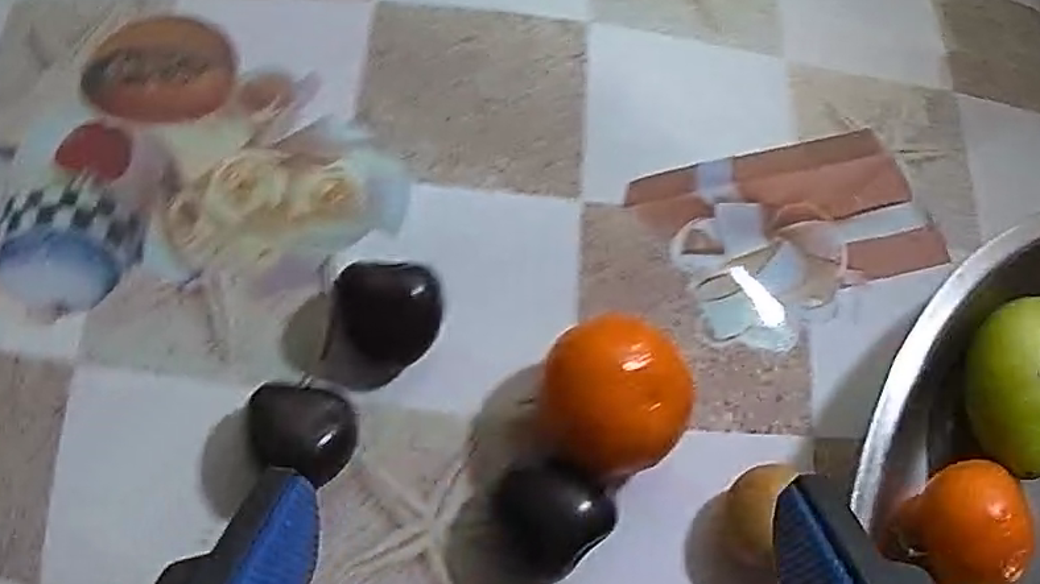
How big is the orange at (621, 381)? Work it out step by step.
Physical span ≈ 3.6 cm
Edge pixels: (573, 460), (655, 327)
Span in the image = √((655 − 573)² + (460 − 327)²) = 156 px
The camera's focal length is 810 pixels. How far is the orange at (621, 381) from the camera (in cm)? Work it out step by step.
Depth = focal length × physical span / span in the image = 810 × 3.6 / 156 = 18.7 cm
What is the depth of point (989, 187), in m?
0.25
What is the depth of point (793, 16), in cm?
26.2
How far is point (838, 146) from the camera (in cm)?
24.4
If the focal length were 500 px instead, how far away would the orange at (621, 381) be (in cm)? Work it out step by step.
Depth = focal length × physical span / span in the image = 500 × 3.6 / 156 = 11.5 cm
